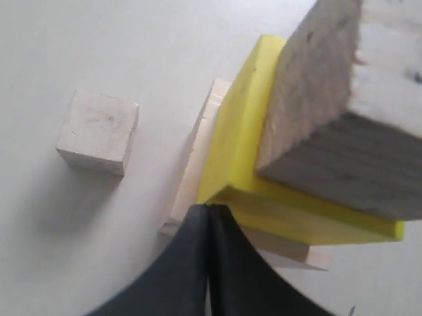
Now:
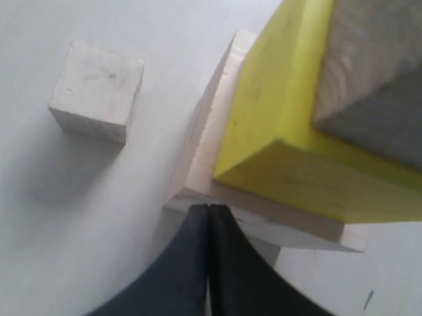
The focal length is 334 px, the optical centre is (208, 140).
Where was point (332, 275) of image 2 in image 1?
[315, 292]
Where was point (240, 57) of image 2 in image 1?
[217, 103]
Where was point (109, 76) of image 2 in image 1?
[108, 119]
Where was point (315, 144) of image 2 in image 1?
[257, 187]
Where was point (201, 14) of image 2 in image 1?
[191, 56]
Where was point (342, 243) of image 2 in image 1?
[308, 263]
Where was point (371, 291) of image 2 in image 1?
[353, 306]
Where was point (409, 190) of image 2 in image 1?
[335, 220]
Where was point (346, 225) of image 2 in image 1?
[310, 247]
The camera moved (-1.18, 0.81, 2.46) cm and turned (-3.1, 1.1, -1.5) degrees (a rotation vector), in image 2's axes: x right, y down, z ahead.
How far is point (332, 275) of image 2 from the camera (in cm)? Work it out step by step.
Same point in image 1: (315, 292)
Lens distortion: small
Corrected for the turn = (315, 292) rotated by (3.1, -1.1, 1.5) degrees = (302, 272)
Disparity in x = 302 - 332 = -30 px
Pixels from centre = 302 - 208 = 94 px
Depth = (focal length · move right - pixels from centre · move ahead) / disparity = (334 · (-1.18) - 94 · 2.46) / (-30) = (-394.12 - 231.24) / (-30) = -625.36 / (-30) = 20.8 cm
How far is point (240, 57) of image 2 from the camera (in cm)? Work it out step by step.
Same point in image 1: (217, 103)
Lens distortion: small
Corrected for the turn = (217, 103) rotated by (3.1, -1.1, 1.5) degrees = (212, 85)
Disparity in x = 212 - 240 = -28 px
Pixels from centre = 212 - 208 = 4 px
Depth = (focal length · move right - pixels from centre · move ahead) / disparity = (334 · (-1.18) - 4 · 2.46) / (-28) = (-394.12 - 9.84) / (-28) = -403.96 / (-28) = 14.4 cm
